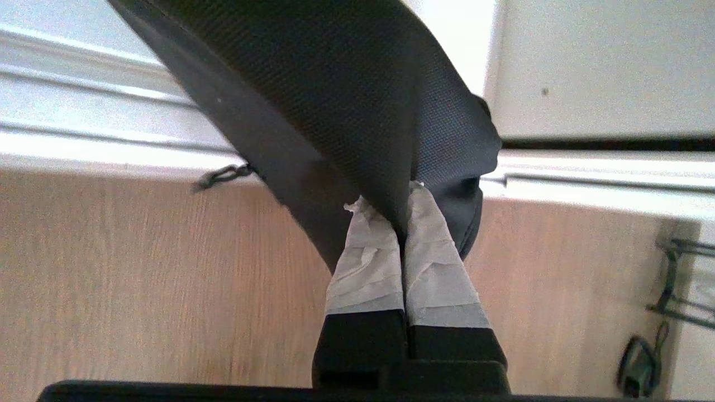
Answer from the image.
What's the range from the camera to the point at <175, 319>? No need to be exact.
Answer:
43 centimeters
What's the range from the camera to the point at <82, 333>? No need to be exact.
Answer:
37 centimeters
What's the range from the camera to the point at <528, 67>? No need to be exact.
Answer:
57 centimeters
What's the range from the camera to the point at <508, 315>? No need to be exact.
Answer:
89 centimeters
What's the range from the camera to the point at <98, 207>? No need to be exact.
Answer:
37 centimeters
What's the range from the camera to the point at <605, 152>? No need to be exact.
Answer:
47 centimeters
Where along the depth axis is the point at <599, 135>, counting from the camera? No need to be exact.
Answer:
48 centimeters
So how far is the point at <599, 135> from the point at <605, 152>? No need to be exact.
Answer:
3 centimeters
